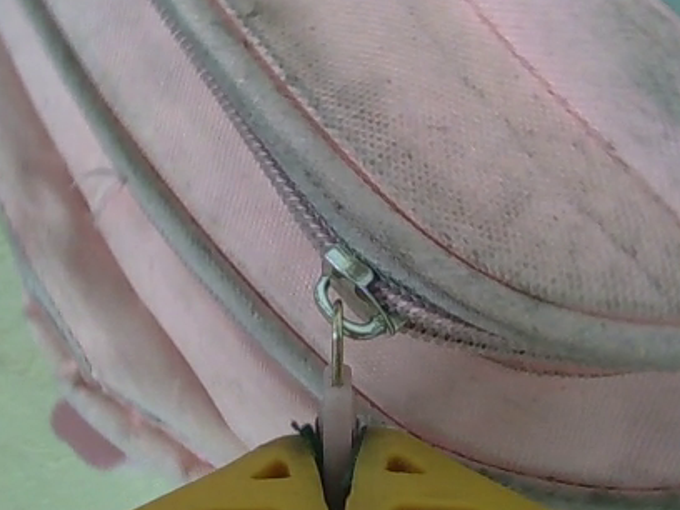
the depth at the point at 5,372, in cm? approx. 24.8 cm
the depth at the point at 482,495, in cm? approx. 7.4 cm
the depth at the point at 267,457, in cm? approx. 8.3 cm
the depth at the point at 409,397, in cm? approx. 10.3 cm
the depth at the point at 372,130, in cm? approx. 9.8 cm
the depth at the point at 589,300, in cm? approx. 9.0 cm
